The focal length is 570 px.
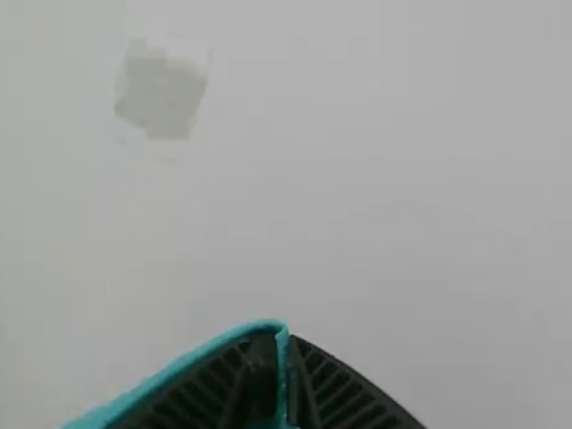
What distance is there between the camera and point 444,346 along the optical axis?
0.538 m

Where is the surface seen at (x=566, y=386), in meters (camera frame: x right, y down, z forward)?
(0.289, 0.178, 0.568)

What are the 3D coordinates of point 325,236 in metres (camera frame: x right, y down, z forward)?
(0.034, 0.019, 0.491)

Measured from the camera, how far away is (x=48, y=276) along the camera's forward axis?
47.6 cm

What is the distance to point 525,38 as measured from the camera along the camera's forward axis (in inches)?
18.06

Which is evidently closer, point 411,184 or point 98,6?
point 98,6

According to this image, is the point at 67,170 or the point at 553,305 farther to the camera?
the point at 553,305

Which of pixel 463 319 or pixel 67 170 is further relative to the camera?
pixel 463 319

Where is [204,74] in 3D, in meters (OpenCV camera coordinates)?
(-0.062, -0.107, 0.447)

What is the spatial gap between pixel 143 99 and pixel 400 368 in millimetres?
336

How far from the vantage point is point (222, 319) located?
0.505 metres

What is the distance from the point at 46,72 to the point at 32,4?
46mm

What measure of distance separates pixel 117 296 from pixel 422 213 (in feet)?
0.888

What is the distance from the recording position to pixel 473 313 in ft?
1.735

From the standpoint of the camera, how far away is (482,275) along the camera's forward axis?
517 millimetres

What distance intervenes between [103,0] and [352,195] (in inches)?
9.36

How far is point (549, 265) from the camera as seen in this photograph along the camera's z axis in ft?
1.708

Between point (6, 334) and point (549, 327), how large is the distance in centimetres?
49.3

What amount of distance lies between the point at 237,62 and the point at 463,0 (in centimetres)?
18.4

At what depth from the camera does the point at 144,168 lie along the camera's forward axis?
46.0 centimetres

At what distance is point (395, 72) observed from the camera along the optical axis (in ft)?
1.504
